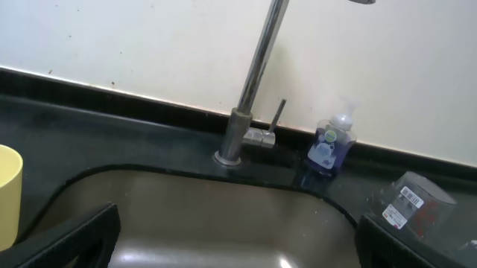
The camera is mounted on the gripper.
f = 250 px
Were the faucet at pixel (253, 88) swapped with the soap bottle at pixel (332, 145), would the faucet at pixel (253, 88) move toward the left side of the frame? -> No
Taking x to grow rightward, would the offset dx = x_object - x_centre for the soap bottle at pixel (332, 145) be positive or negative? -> Positive
